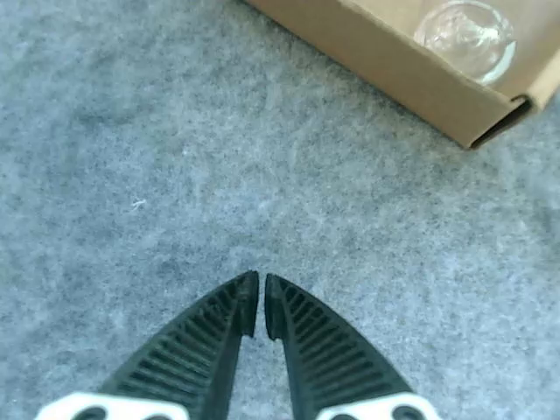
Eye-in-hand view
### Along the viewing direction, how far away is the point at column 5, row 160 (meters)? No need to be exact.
0.16

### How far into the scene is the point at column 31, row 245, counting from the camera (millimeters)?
152

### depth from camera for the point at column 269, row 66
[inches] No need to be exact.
6

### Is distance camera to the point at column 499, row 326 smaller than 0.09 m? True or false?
False

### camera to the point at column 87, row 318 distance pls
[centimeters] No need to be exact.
15

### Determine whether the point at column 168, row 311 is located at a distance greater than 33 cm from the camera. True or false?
False

